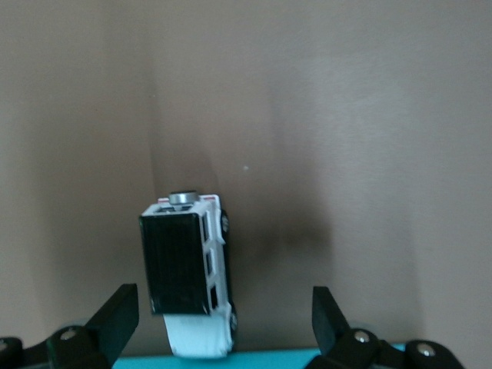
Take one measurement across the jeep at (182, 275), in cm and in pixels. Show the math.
Actual span ≈ 5.6 cm
Endpoints: (147, 279), (227, 272)
Span in the image = √((227 − 147)² + (279 − 272)²) = 80 px
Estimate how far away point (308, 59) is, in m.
0.217
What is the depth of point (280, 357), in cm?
22.9
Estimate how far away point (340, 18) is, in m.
0.211
